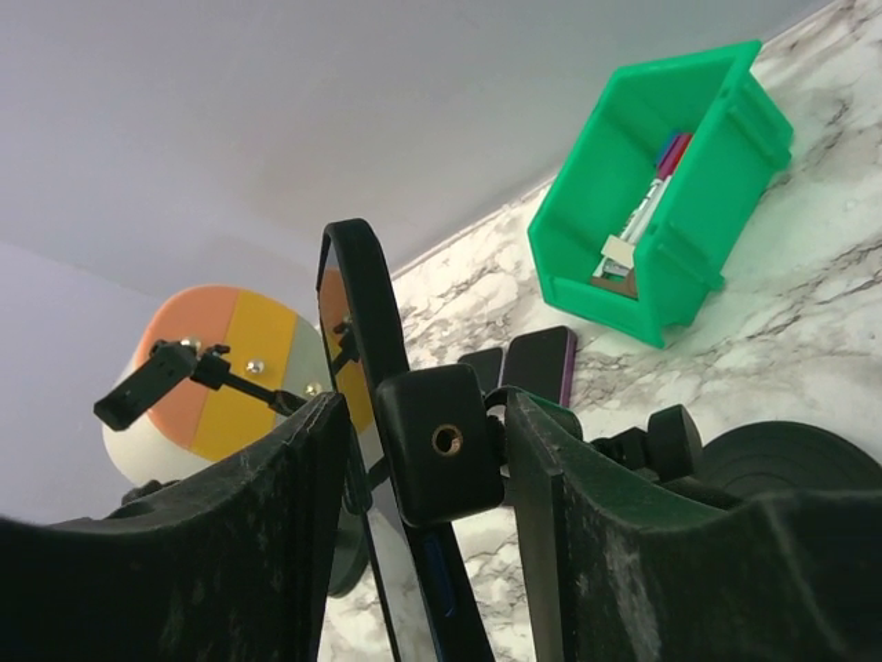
(1) Is the green bin @ <739, 159> less wide than 2.9 inches? Reply YES or NO.
Solution: NO
(2) camera fixed. does the black round-based phone stand @ <773, 455> move left or right to get centred horizontally?
Solution: Left
(3) Which way must the green bin @ <739, 159> move to be centred horizontally in the photo, right or left?
Solution: Left
(4) Toward the green bin @ <739, 159>, does the black round-based phone stand @ <773, 455> need to move up or down in the image?
Solution: Up
